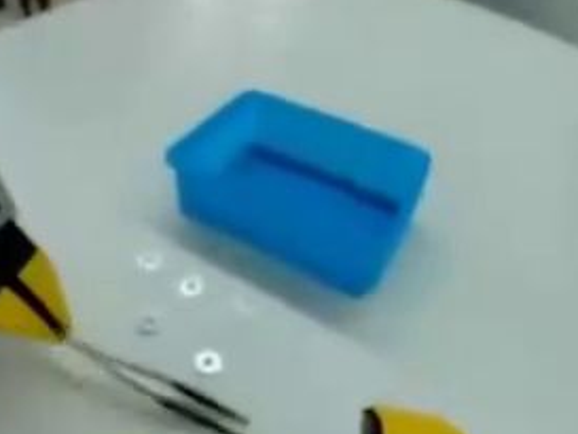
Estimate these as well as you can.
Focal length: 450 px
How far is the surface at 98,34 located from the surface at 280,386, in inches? Roughly 23.4 inches.
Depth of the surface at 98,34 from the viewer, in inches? Roughly 23.8 inches.
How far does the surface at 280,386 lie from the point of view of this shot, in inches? Roughly 9.7 inches.
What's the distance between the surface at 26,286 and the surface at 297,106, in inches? Roughly 10.0 inches.
